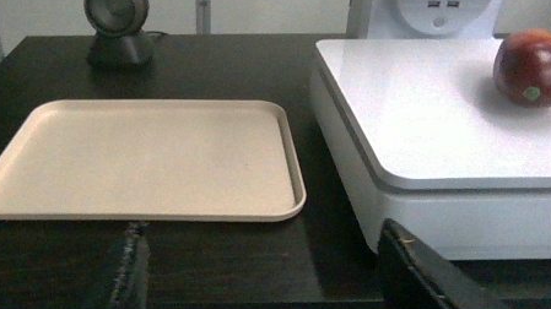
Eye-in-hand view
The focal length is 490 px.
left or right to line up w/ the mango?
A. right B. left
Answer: A
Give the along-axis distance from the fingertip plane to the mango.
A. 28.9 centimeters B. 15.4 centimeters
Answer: A
